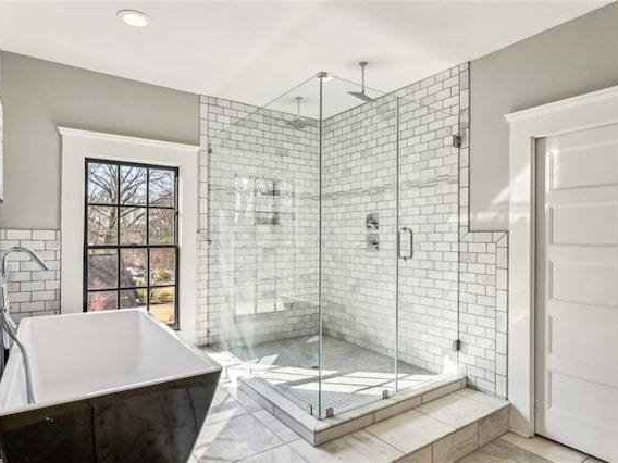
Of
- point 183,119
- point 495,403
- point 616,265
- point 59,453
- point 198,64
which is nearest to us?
point 59,453

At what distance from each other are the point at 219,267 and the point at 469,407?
2630 millimetres

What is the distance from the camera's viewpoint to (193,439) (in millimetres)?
1963

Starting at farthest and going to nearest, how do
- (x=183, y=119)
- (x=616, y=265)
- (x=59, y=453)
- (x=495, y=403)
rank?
(x=183, y=119) → (x=495, y=403) → (x=616, y=265) → (x=59, y=453)

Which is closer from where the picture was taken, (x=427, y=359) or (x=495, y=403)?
(x=495, y=403)

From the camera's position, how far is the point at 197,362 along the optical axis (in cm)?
220

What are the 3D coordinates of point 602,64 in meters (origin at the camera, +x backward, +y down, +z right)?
(-2.46, -1.05, 1.84)

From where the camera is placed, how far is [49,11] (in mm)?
2688

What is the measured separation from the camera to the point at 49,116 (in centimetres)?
345

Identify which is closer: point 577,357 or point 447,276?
point 577,357

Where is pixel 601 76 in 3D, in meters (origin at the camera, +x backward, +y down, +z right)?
(-2.47, -0.98, 1.84)

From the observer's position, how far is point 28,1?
258 centimetres

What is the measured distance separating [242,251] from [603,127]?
2.94m

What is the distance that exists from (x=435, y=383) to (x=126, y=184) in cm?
329

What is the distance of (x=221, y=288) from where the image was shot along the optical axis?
4.15 m

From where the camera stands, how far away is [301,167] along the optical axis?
319 centimetres

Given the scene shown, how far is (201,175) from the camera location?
4198 mm

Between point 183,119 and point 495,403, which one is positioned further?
point 183,119

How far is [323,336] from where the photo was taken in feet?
10.6

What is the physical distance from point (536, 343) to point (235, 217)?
2725mm

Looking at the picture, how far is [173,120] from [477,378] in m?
3.68

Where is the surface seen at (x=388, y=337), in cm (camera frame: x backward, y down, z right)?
(-351, 94, 71)

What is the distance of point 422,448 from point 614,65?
2602 mm
